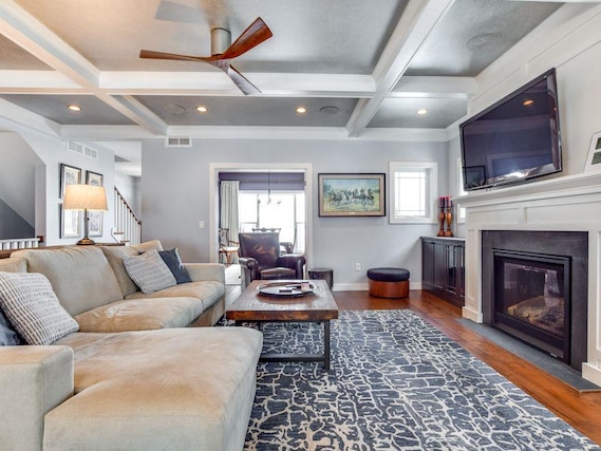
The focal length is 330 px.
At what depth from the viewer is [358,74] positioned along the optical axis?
3.48 meters

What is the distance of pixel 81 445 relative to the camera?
3.54ft

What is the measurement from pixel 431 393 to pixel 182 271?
2594 mm

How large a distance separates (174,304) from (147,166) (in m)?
3.53

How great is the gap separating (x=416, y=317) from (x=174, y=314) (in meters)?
2.59

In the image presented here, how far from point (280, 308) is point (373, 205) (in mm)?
3449

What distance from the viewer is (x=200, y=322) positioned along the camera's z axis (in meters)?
3.04

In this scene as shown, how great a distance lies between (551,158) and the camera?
2435 millimetres

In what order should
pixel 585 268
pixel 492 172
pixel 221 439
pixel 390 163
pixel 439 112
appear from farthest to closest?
pixel 390 163, pixel 439 112, pixel 492 172, pixel 585 268, pixel 221 439

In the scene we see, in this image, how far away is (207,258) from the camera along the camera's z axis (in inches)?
212

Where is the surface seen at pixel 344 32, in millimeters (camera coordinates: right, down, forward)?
(366, -1584, 2723)

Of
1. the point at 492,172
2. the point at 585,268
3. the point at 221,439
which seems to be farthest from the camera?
the point at 492,172

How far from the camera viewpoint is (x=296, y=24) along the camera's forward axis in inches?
104

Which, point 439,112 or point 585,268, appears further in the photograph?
point 439,112

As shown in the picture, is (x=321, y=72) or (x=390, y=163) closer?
(x=321, y=72)

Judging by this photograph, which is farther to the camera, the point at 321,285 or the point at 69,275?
the point at 321,285

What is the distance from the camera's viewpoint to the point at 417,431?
166 cm

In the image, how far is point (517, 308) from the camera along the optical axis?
2997mm

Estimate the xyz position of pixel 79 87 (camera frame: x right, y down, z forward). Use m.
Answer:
(-2.27, -1.43, 3.49)

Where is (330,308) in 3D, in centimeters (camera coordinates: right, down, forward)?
(21, 58, 229)

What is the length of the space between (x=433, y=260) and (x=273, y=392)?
3.69m

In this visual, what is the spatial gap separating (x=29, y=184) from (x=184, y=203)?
2584 mm

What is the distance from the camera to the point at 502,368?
2397 mm
